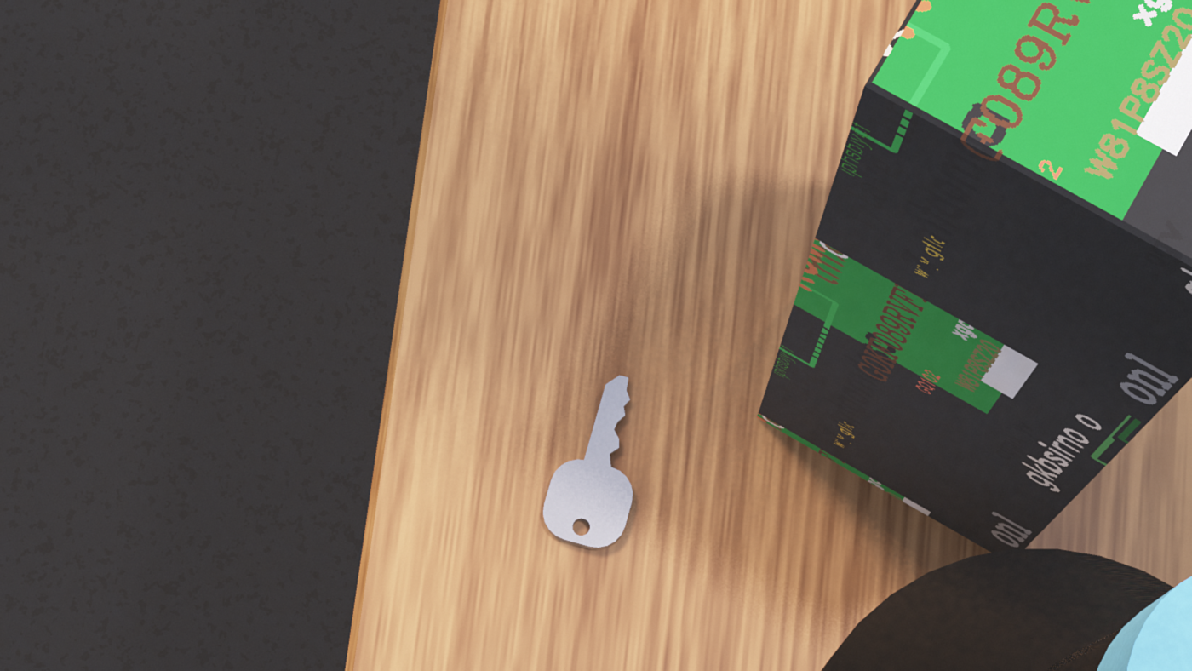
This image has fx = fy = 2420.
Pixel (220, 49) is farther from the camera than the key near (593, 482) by 72 cm.
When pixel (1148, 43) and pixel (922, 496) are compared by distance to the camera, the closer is pixel (1148, 43).
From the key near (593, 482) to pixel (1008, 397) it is 13 cm.
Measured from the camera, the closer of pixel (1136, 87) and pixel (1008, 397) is pixel (1136, 87).
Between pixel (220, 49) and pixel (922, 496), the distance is 80 cm.
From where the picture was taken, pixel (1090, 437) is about 44 cm away.
